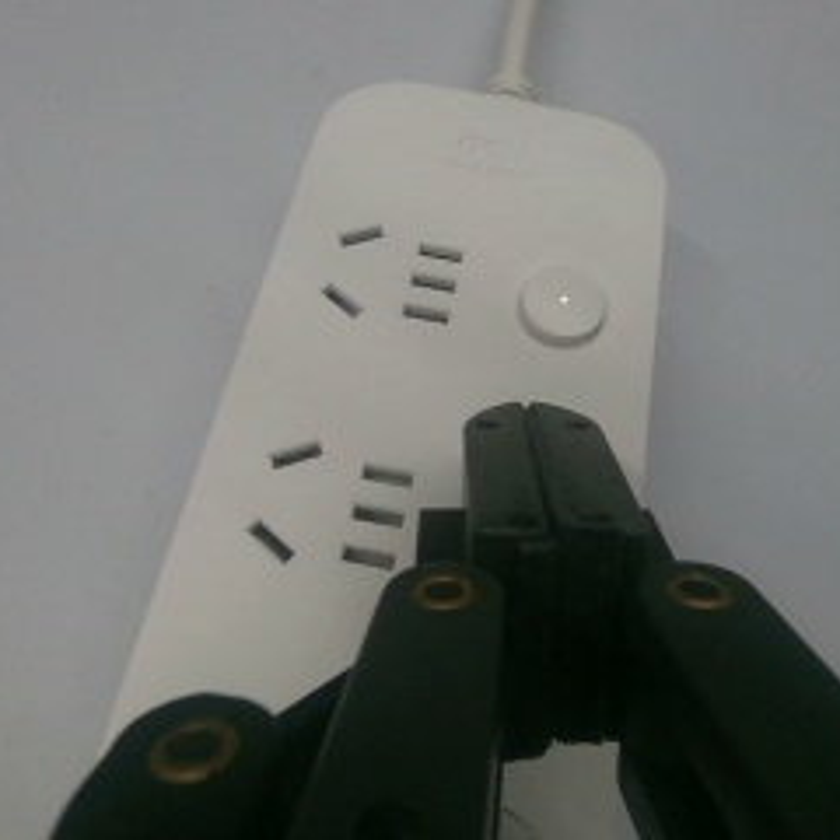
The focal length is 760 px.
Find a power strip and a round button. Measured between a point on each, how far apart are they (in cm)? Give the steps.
Power strip: pixel (463, 288), depth ~ 12.9 cm
Round button: pixel (565, 306), depth ~ 12.7 cm
Offset across the image ~ 1.7 cm
Depth offset = 12.9 - 12.7 = 0.2 cm
Distance = sqrt(offset across the image**2 + depth offset**2) = sqrt(1.7**2 + 0.2**2) = 1.7 cm
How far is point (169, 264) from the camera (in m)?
0.164
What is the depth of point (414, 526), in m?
0.111
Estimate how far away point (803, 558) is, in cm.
14.5
